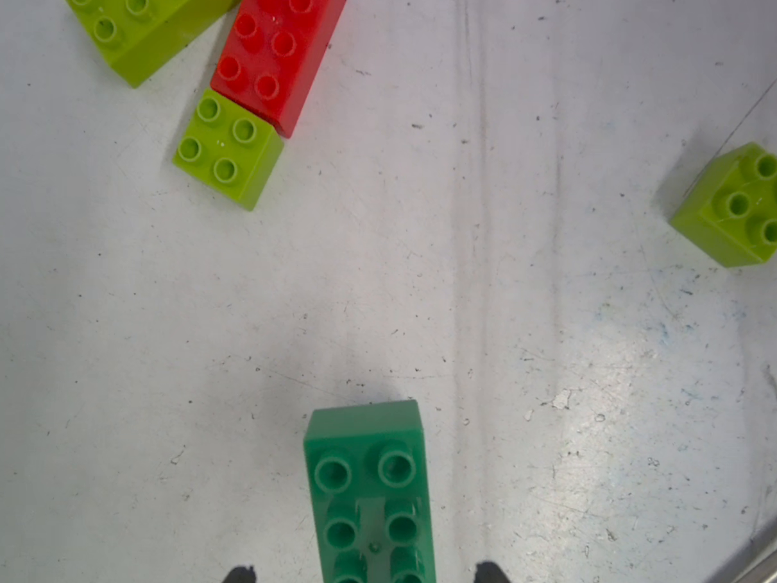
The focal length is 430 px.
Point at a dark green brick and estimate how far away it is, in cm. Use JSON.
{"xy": [375, 530], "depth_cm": 12.0}
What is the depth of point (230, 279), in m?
0.185
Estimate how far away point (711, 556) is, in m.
0.188
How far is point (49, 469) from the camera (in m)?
0.193
